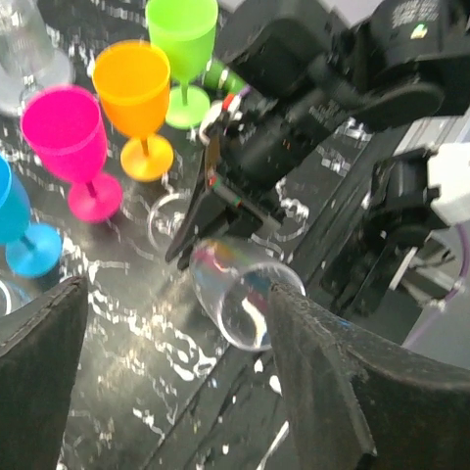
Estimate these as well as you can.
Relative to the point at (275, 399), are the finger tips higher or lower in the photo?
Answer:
Higher.
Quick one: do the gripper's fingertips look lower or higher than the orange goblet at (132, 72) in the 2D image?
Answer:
Lower.
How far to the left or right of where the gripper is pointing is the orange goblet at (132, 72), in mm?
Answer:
Left: 54 mm.
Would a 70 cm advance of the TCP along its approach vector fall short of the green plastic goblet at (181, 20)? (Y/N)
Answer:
N.
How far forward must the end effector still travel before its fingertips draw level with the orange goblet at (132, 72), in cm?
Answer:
37.9 cm.
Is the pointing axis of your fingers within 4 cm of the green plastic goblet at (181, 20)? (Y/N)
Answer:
N.
